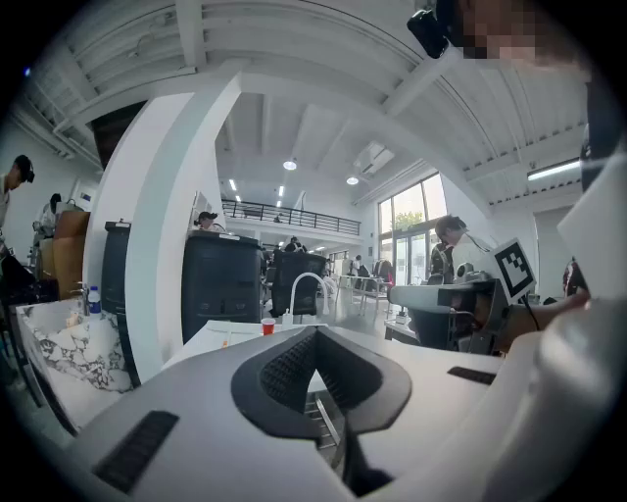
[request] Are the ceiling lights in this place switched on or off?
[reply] Switched on
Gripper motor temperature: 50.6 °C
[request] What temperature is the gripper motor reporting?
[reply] The gripper motor is reporting 50.6 °C.
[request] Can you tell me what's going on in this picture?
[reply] A fisheye view past a gripper's dark jaws shows a bright, white-walled indoor workspace with several people, large dark bins and tables.
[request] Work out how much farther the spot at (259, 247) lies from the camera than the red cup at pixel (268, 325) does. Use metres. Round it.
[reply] 0.4 m
